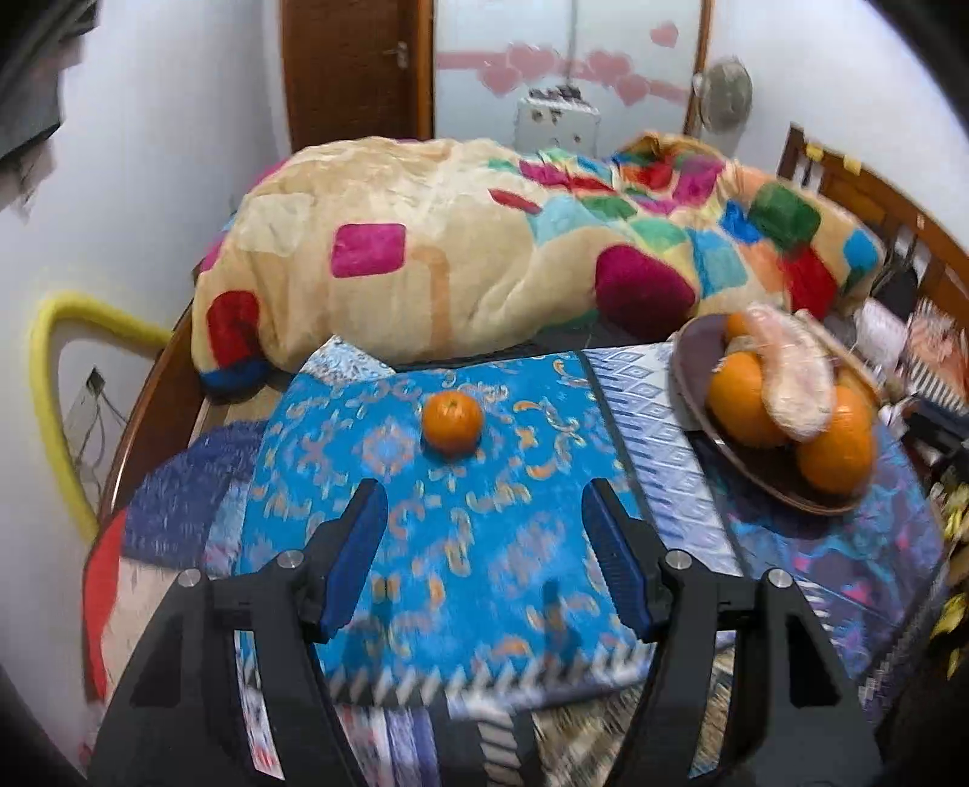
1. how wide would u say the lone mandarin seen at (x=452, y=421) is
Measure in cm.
3.2 centimetres
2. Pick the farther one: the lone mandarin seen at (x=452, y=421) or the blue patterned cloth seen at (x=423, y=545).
the lone mandarin
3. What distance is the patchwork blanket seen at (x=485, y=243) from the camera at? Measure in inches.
16.5 inches
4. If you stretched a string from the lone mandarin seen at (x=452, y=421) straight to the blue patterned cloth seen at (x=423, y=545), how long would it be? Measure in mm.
63 millimetres
